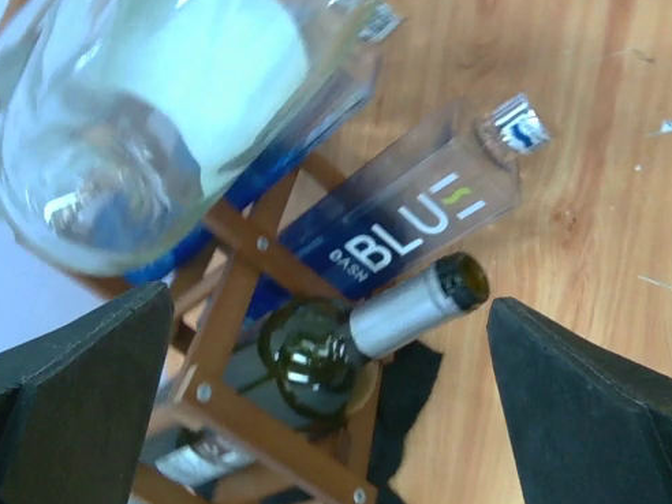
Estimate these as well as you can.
Question: On which side, left or right, of the fingers is the rack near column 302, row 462?
Answer: left

Question: On which side, left or right, of the fingers is the black cloth near column 411, row 372?
Answer: right

Question: what is distance of the black cloth near column 411, row 372 to the camera
Answer: 46.9 cm

Question: How far must you still advance to be level with the rack?
Answer: 1.9 cm

